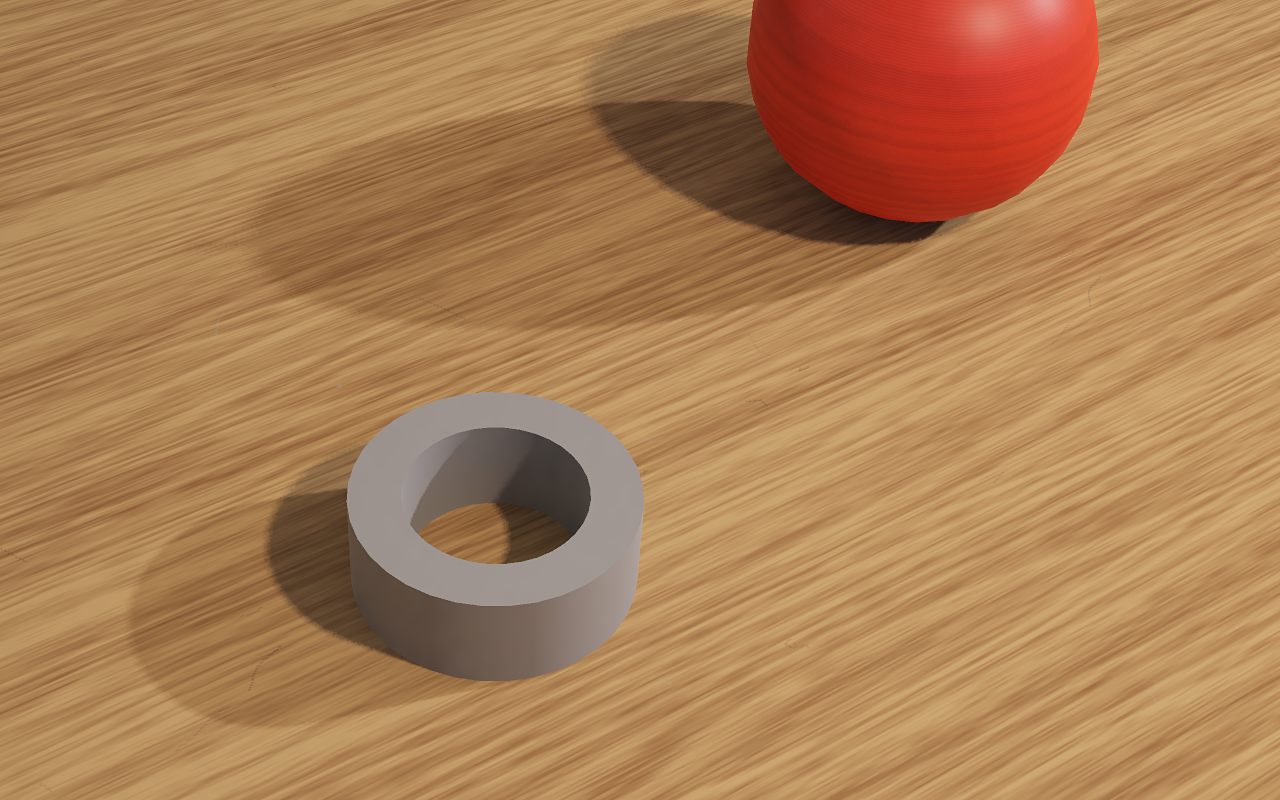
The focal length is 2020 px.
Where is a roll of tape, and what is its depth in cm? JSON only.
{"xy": [494, 601], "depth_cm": 32.4}
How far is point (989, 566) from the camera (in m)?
0.362
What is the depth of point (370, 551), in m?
0.330
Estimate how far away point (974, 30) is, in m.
0.386
